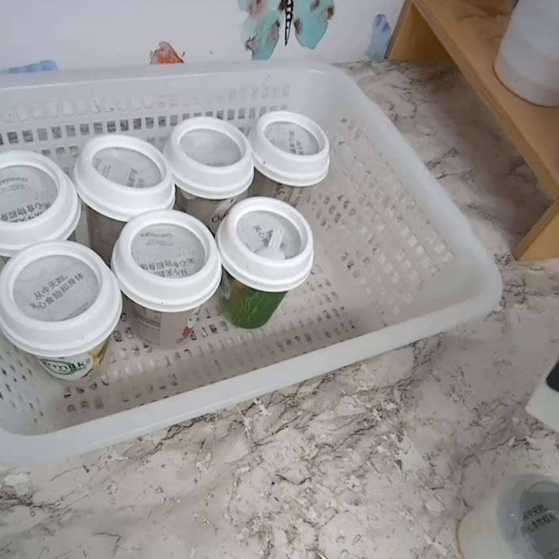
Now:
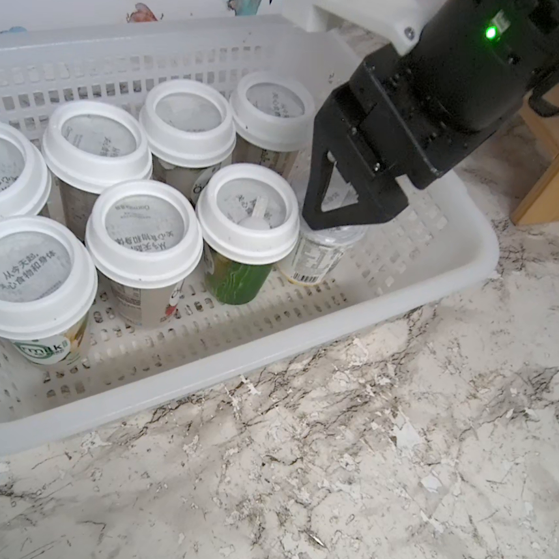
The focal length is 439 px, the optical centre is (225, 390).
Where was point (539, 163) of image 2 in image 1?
[541, 202]
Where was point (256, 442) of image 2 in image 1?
[266, 462]
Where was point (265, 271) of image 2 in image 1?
[279, 298]
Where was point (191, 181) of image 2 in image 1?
[210, 211]
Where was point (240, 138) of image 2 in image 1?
[257, 172]
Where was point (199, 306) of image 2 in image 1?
[213, 329]
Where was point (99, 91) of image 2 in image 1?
[126, 125]
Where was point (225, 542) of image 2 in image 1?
[235, 558]
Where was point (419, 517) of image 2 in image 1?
[423, 540]
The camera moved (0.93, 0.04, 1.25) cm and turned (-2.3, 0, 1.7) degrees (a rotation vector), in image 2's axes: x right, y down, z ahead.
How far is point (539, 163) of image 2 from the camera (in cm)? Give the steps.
In image 1: (541, 202)
Lens distortion: small, but non-square pixels can throw off triangulation
Estimated depth ≈ 52.3 cm
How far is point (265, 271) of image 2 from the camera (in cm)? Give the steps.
In image 1: (279, 298)
Lens distortion: small, but non-square pixels can throw off triangulation
Estimated depth ≈ 30.8 cm
